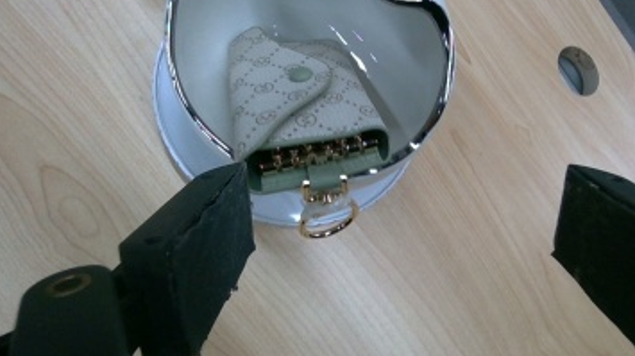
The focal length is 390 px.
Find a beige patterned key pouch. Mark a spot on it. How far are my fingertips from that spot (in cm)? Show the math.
Where the fingertips would meet: at (400, 181), depth ≈ 11.2 cm
Beige patterned key pouch: at (310, 136), depth ≈ 15.2 cm
Forward = object depth − fingertip depth = 15.2 − 11.2 = 4.0 cm
Right of the fingertips ≈ -3.2 cm
Down from the fingertips ≈ -1.5 cm
Distance = √(forward² + right² + down²) = √(4.0² + (-3.2)² + (-1.5)²) = 5.3 cm
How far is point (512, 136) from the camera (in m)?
0.313
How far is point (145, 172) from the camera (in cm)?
21.7
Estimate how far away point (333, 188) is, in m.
0.155
